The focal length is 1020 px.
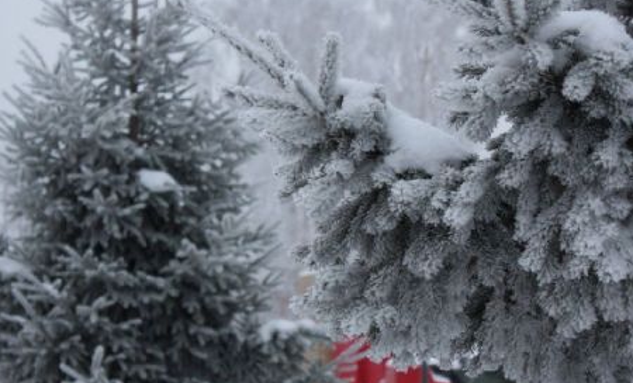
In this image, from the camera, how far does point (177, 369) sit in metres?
6.42

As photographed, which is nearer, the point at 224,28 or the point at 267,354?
the point at 224,28

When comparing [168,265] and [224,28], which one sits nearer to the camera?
[224,28]

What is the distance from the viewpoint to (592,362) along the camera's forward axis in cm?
221

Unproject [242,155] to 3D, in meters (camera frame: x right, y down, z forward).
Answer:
(-0.50, -0.24, 6.86)

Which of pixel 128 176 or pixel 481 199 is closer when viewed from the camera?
pixel 481 199

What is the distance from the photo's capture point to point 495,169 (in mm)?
2060

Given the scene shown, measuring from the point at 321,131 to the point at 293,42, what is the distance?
90.4ft

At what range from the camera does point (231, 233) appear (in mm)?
6460

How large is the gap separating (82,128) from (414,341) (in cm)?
445

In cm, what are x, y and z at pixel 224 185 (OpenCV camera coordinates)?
(-61, -4, 677)

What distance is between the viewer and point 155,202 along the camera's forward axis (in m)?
6.36

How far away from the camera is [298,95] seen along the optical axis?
1.97 meters

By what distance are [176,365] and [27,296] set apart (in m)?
1.02

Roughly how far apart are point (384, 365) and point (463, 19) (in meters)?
16.4

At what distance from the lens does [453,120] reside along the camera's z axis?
2.25 metres

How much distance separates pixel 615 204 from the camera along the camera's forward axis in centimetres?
186

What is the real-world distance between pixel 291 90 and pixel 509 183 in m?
0.46

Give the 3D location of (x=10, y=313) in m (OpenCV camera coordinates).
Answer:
(-1.91, 0.76, 6.41)

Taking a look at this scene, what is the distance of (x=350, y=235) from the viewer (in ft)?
7.10

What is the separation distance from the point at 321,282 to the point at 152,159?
4389mm
